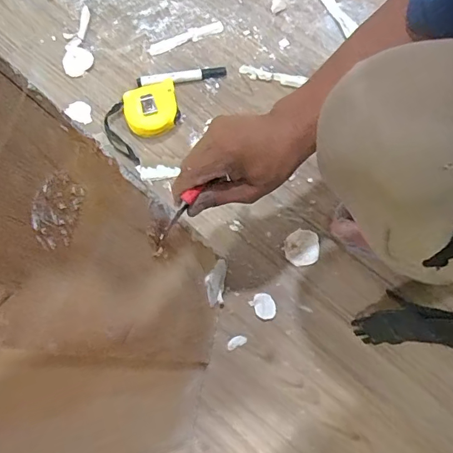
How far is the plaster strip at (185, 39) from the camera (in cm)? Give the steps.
Endpoints: (147, 51), (223, 24)
True span ≈ 13.3 cm
Apparent span = √((223 − 147)² + (51 − 24)²) = 81 px
Focal length ≈ 440 px
Depth = focal length × true span / apparent span = 440 × 13.3 / 81 = 72.2 cm
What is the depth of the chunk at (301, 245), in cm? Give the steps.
Endpoints: (301, 228), (301, 267)
True span ≈ 5.3 cm
Apparent span = 267 − 228 = 39 px
Depth = focal length × true span / apparent span = 440 × 5.3 / 39 = 59.8 cm
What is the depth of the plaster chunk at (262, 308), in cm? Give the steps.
Endpoints: (263, 292), (263, 321)
True span ≈ 3.7 cm
Apparent span = 321 − 292 = 29 px
Depth = focal length × true span / apparent span = 440 × 3.7 / 29 = 56.1 cm
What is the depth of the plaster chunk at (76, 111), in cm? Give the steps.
Endpoints: (63, 112), (91, 112)
True span ≈ 4.3 cm
Apparent span = 91 − 63 = 28 px
Depth = focal length × true span / apparent span = 440 × 4.3 / 28 = 67.6 cm
